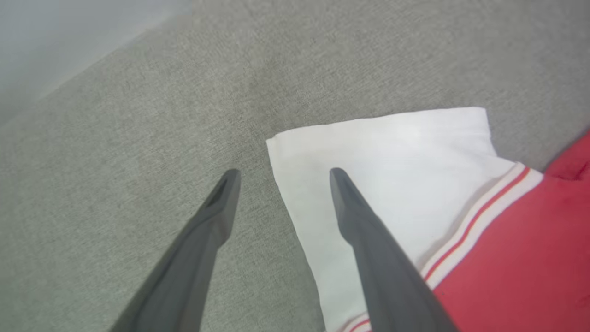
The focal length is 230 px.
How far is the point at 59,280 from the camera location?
0.143m

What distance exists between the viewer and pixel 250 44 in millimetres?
156

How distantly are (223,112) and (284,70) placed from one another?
50 millimetres

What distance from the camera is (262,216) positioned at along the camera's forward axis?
143 mm

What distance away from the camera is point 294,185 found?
144mm

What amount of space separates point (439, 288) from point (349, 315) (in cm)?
6.0

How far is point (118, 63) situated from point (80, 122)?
51 mm

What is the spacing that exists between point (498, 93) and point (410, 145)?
75 millimetres

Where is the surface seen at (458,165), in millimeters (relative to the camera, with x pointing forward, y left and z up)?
(143, -105, -4)

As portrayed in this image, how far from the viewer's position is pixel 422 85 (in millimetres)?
149

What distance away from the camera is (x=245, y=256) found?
0.465ft

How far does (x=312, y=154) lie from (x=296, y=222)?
44 mm

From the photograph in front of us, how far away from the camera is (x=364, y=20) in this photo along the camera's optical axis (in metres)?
0.155

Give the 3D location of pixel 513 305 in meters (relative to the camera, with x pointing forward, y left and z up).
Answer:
(0.142, -0.146, -0.099)

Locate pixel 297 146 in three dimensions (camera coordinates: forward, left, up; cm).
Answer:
(14.5, -0.1, 0.8)

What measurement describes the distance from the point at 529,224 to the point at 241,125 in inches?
8.00

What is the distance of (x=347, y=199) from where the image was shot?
0.085 meters

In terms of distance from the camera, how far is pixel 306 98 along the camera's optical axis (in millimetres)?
150
